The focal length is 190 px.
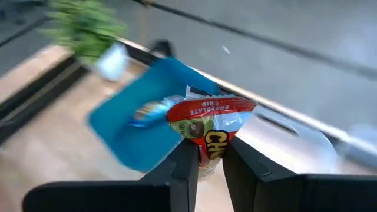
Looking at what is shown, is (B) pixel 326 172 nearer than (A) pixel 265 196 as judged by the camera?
No

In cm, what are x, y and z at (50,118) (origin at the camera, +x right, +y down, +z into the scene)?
(-28.3, 2.4, 38.4)

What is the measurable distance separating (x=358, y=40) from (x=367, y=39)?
66mm

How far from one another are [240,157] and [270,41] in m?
1.757

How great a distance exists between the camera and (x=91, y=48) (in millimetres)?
332

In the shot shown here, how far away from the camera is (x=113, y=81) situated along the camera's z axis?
423 mm

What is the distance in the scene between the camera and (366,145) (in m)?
0.272

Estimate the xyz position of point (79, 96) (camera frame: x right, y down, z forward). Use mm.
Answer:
(-238, -21, 408)

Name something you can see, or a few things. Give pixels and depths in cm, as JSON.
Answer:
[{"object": "red-and-green foil-wrapped granola bar", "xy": [210, 132], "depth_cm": 8.6}]

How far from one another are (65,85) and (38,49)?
1.831m

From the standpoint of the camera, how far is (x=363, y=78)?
1.302 meters

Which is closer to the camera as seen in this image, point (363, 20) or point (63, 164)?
point (63, 164)

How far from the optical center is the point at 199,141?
88 mm

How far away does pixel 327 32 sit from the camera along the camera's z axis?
1570 mm

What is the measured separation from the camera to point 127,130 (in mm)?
343

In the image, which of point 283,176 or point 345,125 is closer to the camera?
point 283,176

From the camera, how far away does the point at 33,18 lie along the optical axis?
2.062 meters

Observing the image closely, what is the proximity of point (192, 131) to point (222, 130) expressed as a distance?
0.013m
